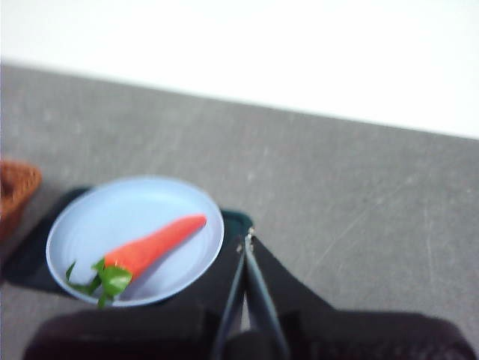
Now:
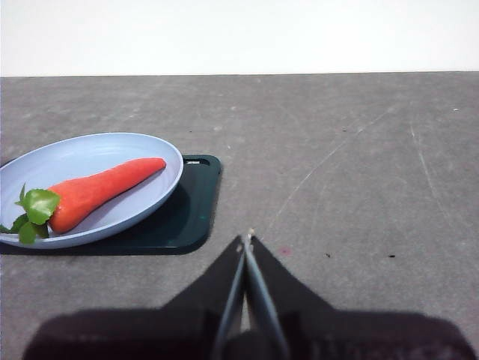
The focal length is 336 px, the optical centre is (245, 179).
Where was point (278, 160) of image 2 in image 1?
[303, 226]
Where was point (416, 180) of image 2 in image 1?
[420, 272]
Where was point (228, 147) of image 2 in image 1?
[259, 203]
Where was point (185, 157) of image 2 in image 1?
[222, 210]
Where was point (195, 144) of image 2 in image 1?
[230, 194]
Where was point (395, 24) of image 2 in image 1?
[430, 88]
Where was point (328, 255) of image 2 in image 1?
hidden
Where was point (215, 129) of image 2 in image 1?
[249, 178]
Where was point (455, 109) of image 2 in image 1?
[468, 190]
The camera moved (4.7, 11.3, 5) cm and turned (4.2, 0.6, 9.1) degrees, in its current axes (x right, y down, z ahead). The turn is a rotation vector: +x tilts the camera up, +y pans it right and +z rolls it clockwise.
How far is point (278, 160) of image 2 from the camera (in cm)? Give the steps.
Same point in image 1: (303, 226)
Lens distortion: small
Without the rotation = (303, 226) rotated by (-4.2, -0.6, -9.1) degrees = (309, 242)
Disparity in y = 242 − 160 = 82 px
Pixels from centre = 242 − 179 = 63 px
Depth = (focal length × move down − pixels from centre × move ahead) ÷ disparity = (336 × 11.3 − 63 × 5) ÷ 82 = (3796.8 − 315) ÷ 82 = 3481.8 ÷ 82 = 42.5 cm
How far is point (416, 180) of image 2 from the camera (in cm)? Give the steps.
Same point in image 1: (420, 272)
Lens distortion: small
Without the rotation = (420, 272) rotated by (-4.2, -0.6, -9.1) degrees = (434, 269)
Disparity in y = 269 − 180 = 89 px
Pixels from centre = 269 − 179 = 90 px
Depth = (focal length × move down − pixels from centre × move ahead) ÷ disparity = (336 × 11.3 − 90 × 5) ÷ 89 = (3796.8 − 450) ÷ 89 = 3346.8 ÷ 89 = 37.6 cm
